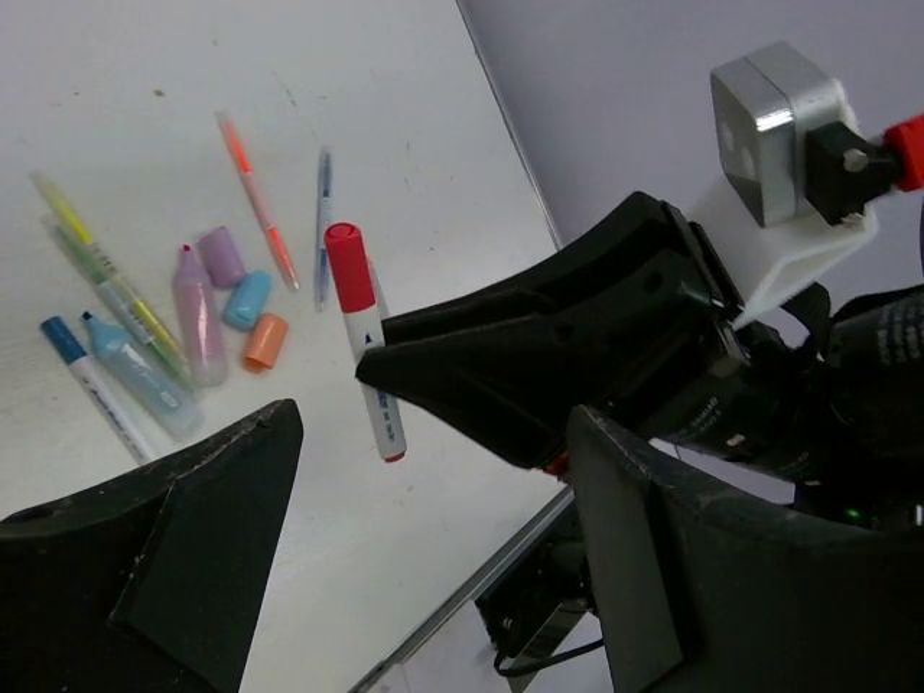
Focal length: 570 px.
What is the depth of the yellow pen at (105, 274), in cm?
36.3
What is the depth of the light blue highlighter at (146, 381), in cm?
36.4
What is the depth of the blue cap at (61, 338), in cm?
34.9
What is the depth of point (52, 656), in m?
0.07
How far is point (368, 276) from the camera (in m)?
0.19
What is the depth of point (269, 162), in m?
0.47
